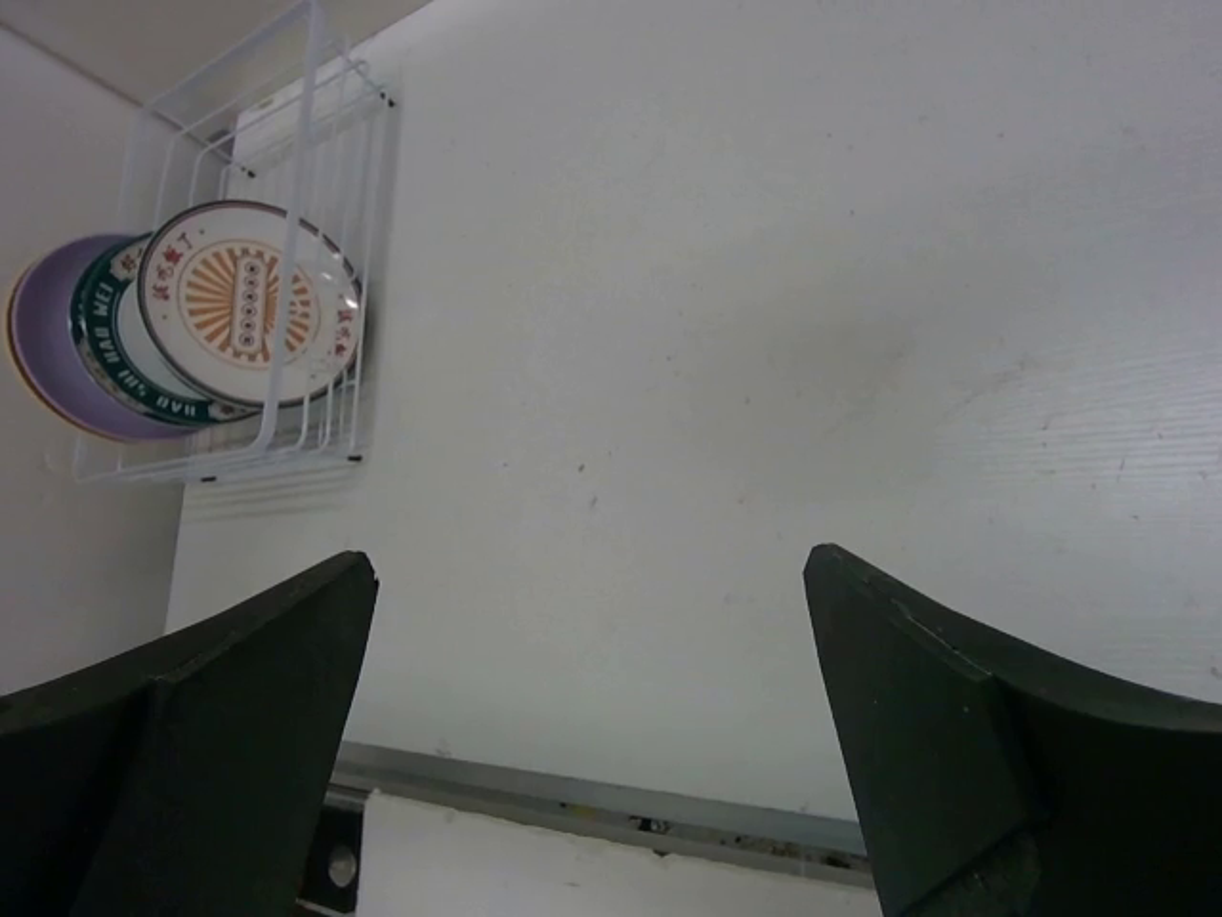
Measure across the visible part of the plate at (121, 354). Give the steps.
Real span ≈ 15.3 cm
Edge pixels: (93, 262), (187, 424)
Apparent span = √((187 − 93)² + (424 − 262)²) = 187 px
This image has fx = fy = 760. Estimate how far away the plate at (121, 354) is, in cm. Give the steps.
Distance from the camera = focal length × real span ÷ apparent span = 760 × 15.3 ÷ 187 = 62.2 cm
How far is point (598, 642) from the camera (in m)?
0.499
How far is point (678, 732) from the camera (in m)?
0.458
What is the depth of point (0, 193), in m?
0.765
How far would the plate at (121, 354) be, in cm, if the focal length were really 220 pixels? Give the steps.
Distance from the camera = focal length × real span ÷ apparent span = 220 × 15.3 ÷ 187 = 18.0 cm
